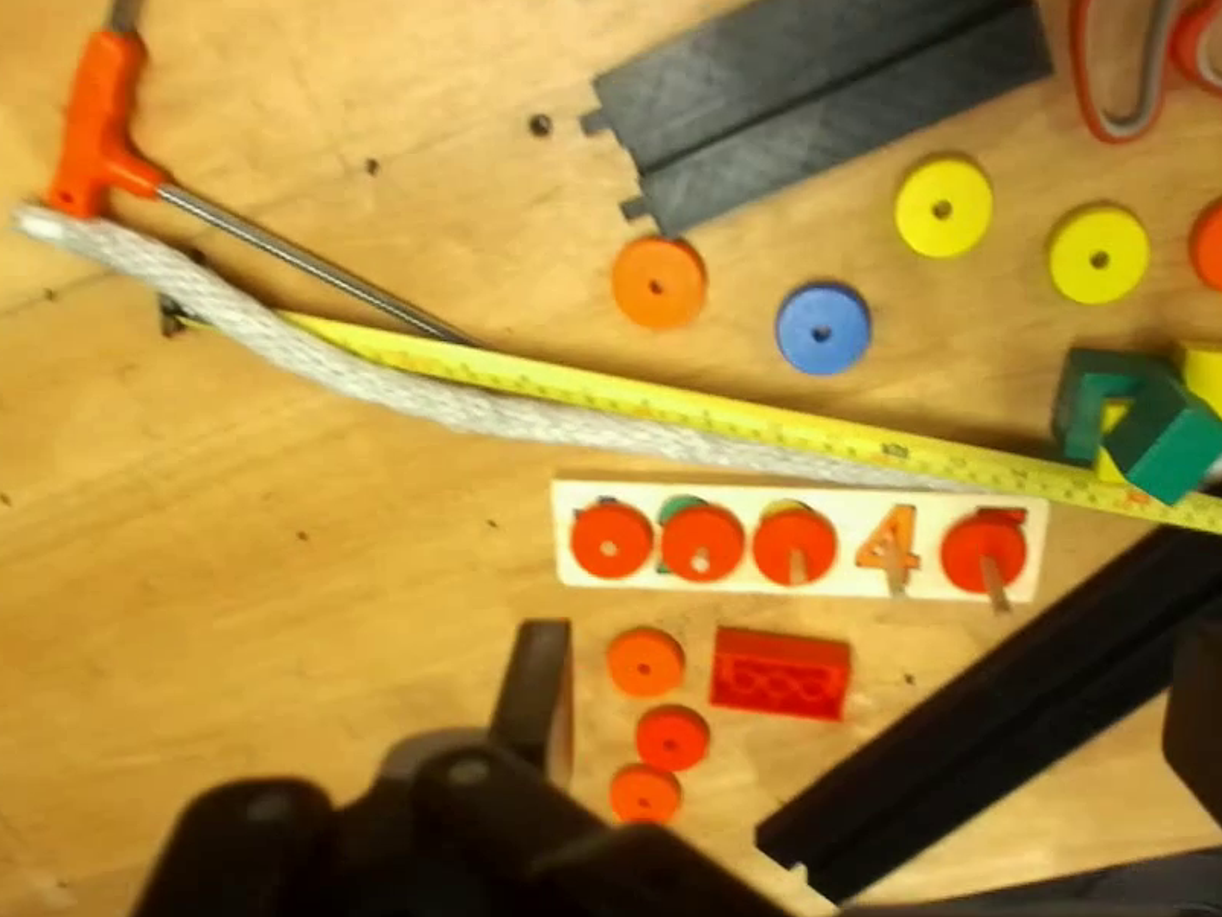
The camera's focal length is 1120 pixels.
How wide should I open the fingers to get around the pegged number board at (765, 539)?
1.8 inches
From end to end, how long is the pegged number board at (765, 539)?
8.5 inches
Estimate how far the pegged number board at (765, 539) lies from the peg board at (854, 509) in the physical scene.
1.6 inches
